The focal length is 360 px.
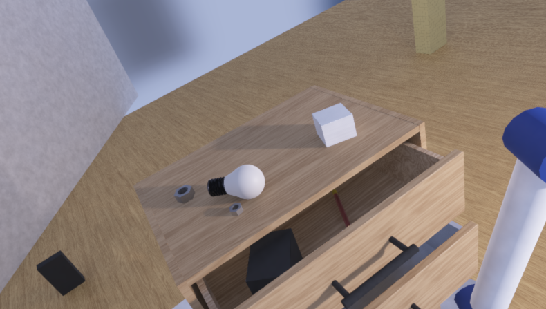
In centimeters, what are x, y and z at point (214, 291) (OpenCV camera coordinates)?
(-8.8, 20.6, 54.4)

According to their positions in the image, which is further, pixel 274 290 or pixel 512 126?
pixel 512 126

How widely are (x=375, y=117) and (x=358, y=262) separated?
0.241 metres

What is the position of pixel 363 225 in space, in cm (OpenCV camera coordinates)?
(10.6, 8.2, 42.5)

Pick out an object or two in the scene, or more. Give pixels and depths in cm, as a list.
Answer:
- bulb (238, 183): 47.7 cm
- nut (184, 193): 53.9 cm
- pencil (341, 208): 59.7 cm

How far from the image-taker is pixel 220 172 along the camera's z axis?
1.916 ft

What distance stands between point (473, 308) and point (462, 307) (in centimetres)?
2.9

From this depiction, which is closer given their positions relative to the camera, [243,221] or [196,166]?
[243,221]

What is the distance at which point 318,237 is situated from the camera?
57.0 cm

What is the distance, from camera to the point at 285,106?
0.709 m

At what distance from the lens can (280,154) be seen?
0.575 meters

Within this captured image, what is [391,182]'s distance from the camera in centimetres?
62.1

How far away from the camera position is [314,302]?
1.412 ft

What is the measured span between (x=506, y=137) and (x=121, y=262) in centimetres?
251.7

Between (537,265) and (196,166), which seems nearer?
(196,166)

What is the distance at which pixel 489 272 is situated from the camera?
0.688 metres

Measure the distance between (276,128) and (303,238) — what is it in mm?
200

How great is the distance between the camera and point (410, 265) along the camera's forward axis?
62.2 cm
